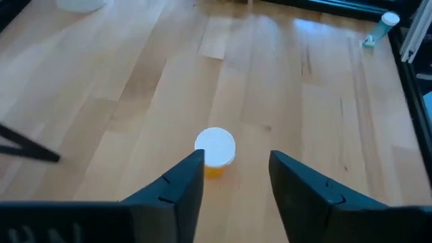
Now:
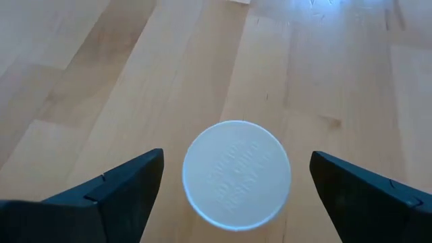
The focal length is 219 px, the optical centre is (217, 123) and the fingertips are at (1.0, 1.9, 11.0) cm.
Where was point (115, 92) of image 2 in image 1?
[148, 114]
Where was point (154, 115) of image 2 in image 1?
[171, 127]
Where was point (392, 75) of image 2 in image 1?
[301, 101]
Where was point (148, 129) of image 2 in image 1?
[168, 136]
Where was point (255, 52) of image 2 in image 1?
[226, 89]
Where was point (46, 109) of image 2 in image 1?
[111, 125]
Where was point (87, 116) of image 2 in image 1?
[134, 128]
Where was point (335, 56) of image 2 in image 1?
[270, 90]
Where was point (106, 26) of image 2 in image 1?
[138, 74]
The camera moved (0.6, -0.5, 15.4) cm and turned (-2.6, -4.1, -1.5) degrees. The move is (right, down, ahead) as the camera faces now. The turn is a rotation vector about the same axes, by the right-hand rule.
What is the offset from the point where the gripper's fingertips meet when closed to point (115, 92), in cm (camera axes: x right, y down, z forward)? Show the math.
Match in image 1: (148, 114)
Lens distortion: small
Without the rotation = (148, 114) rotated by (2.6, 4.1, 1.5) degrees = (165, 103)
Shift in x = 165 - 115 = 50 px
Pixels from centre = 165 - 217 = -52 px
Depth = (focal length * move right - pixels from centre * move ahead) / shift = (219 * 0.6 - (-52) * 15.4) / 50 = (131.4 - (-800.8)) / 50 = 932.2 / 50 = 18.6 cm
Right of the camera: about -8.8 cm
Down from the camera: about -2.7 cm
Offset = (right, down, depth) - fingertips = (-8.8, -2.7, 18.6) - (1.0, 1.9, 11.0) = (-9.8, -4.6, 7.6) cm
Would the fingertips close on that exact spot? no
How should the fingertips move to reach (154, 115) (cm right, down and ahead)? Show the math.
Match in image 1: (171, 127)
Lens distortion: small
Without the rotation = (171, 127) rotated by (2.6, 4.1, 1.5) degrees = (187, 116)
Shift in x = 187 - 154 = 33 px
Pixels from centre = 187 - 217 = -30 px
Depth = (focal length * move right - pixels from centre * move ahead) / shift = (219 * 0.6 - (-30) * 15.4) / 33 = (131.4 - (-462)) / 33 = 593.4 / 33 = 18.0 cm
Right of the camera = (x - centre x) * depth / focal length = (154 - 217) * 18.0 / 219 = -5.2 cm
Down from the camera = (y - centre y) * depth / focal length = (115 - 123) * 18.0 / 219 = -0.7 cm
Offset = (right, down, depth) - fingertips = (-5.2, -0.7, 18.0) - (1.0, 1.9, 11.0) = (-6.2, -2.6, 7.0) cm
Would the fingertips close on that exact spot? no
